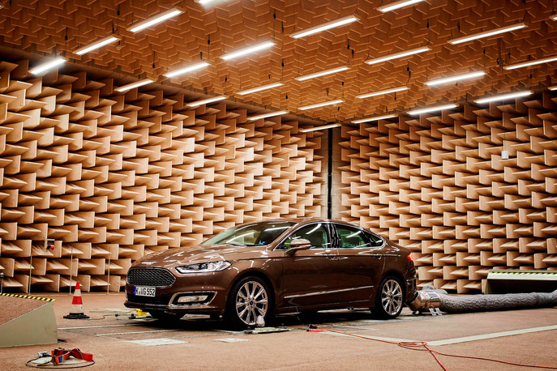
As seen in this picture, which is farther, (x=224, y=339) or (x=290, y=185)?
(x=290, y=185)

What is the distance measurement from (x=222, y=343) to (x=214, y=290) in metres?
0.74

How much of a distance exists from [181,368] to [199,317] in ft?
9.92

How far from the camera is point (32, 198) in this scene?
9.36 metres

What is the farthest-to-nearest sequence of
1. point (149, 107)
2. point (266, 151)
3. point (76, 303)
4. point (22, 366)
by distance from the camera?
point (266, 151) → point (149, 107) → point (76, 303) → point (22, 366)

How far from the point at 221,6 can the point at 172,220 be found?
16.8 ft

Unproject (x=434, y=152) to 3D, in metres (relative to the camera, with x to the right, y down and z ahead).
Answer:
(3.77, -0.79, 13.13)

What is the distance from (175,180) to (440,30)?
19.9ft

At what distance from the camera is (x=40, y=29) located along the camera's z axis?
8.84 metres

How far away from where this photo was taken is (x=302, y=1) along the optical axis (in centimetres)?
800

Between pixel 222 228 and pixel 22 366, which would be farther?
pixel 222 228

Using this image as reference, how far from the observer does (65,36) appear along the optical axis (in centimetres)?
902

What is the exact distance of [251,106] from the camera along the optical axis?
1337cm

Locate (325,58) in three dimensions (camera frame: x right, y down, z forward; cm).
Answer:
(87, -235, 1010)

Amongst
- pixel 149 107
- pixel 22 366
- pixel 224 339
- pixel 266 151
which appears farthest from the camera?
pixel 266 151

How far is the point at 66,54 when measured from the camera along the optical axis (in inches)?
386

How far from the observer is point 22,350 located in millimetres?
3777

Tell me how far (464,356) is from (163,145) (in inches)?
346

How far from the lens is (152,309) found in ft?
16.6

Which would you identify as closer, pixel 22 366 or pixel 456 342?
pixel 22 366

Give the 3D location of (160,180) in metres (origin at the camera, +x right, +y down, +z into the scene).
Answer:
(-2.47, -0.11, 11.44)

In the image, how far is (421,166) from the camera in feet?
43.7

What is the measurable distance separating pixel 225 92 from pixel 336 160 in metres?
4.42
